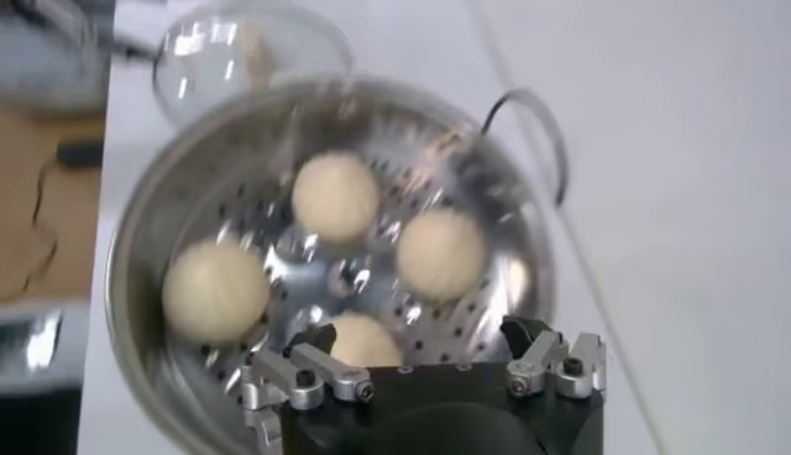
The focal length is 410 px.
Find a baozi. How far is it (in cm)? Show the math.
Pixel: (335, 195)
Edges: (325, 240), (348, 152)
Apparent span = √((348 - 325)² + (240 - 152)²) = 91 px
Actual span ≈ 7.9 cm
Distance from the camera = focal length × actual span / apparent span = 410 × 7.9 / 91 = 35.6 cm
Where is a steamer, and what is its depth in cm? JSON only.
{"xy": [136, 249], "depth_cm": 27.2}
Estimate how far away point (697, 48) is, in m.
0.778
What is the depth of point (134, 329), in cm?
24.9
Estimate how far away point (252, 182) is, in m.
0.367
